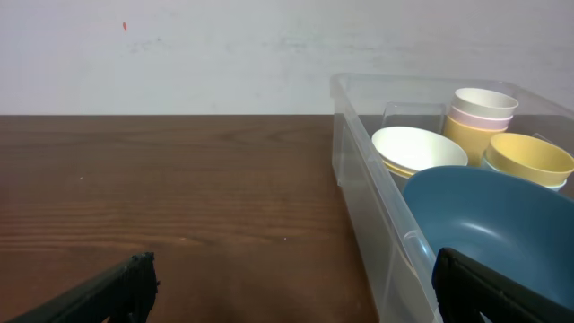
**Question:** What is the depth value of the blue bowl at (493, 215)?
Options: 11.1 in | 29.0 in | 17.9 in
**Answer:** 11.1 in

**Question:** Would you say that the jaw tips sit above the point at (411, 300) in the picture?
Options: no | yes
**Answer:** yes

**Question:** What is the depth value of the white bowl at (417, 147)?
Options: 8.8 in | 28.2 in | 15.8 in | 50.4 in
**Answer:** 15.8 in

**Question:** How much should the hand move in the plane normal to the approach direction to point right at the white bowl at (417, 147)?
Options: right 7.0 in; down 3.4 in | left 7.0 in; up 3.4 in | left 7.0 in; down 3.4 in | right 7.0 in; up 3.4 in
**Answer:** right 7.0 in; down 3.4 in

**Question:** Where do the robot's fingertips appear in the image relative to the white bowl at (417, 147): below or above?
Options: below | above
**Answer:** below

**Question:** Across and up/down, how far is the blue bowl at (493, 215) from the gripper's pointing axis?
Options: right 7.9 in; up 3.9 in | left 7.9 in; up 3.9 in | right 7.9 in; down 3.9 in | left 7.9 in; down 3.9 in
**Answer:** right 7.9 in; down 3.9 in

